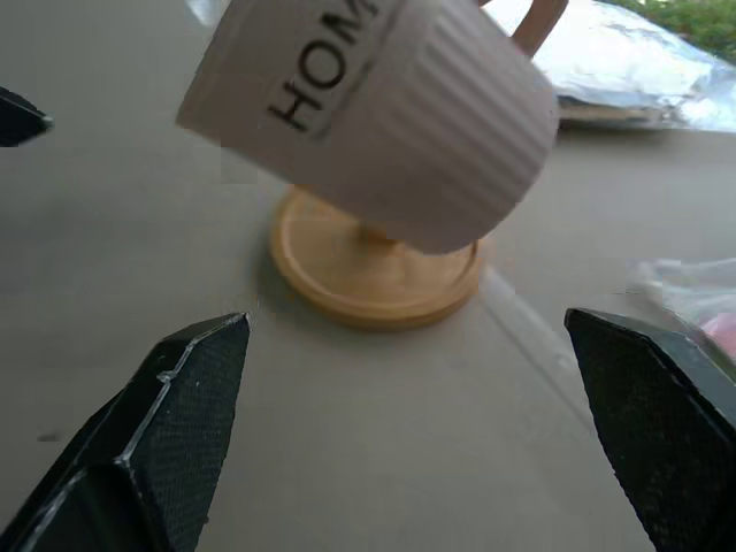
Please determine how far apart the spot at (x=635, y=483) and the spot at (x=240, y=328) are. Use centimetres. Answer in JSON. Answer: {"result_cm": 8}
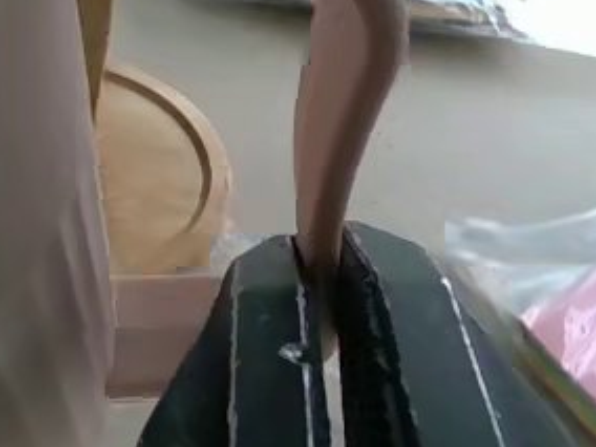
Please determine how far apart the spot at (x=219, y=181) and the spot at (x=563, y=389) are. Use centimetres. Answer in JSON. Answer: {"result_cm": 15}
